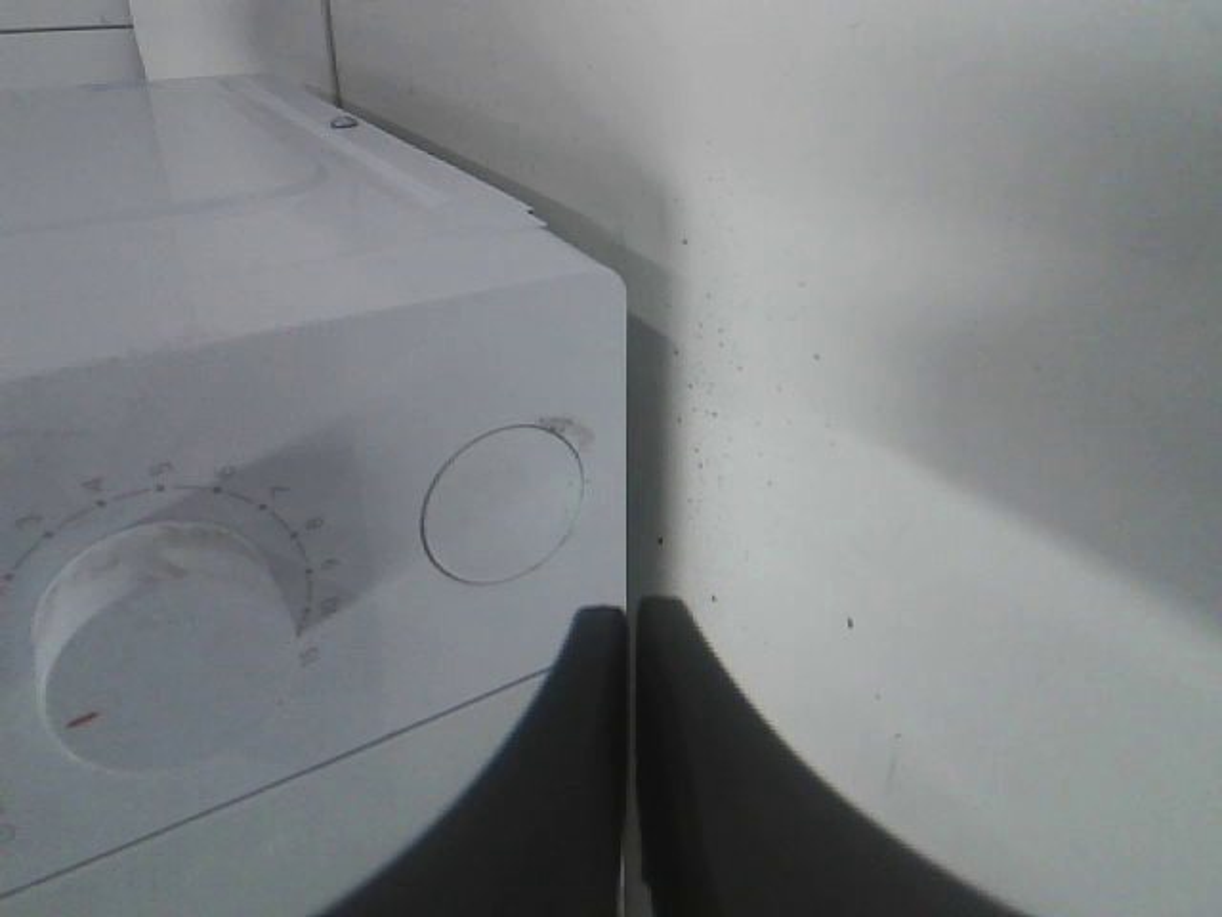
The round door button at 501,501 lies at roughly 0.183 m from the camera.
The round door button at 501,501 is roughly 0.035 m across.
